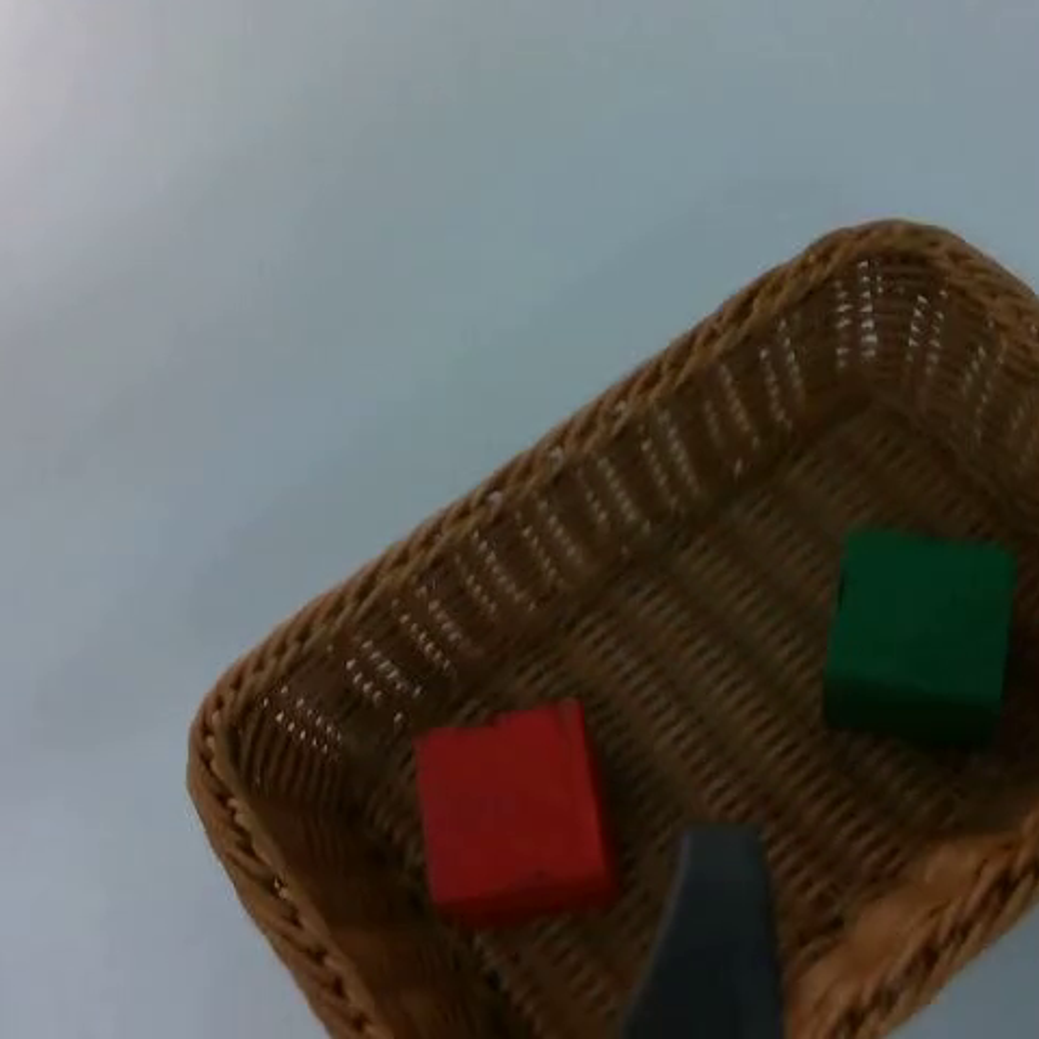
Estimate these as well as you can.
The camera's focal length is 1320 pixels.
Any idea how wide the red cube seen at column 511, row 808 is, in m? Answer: 0.050 m
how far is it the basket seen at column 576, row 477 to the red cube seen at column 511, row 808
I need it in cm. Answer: 10.8 cm
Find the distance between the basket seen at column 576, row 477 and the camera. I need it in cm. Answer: 41.3 cm
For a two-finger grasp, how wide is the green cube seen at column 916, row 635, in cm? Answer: 4.8 cm
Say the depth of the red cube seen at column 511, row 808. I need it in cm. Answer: 36.5 cm
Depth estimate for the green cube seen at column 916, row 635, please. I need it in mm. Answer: 371 mm
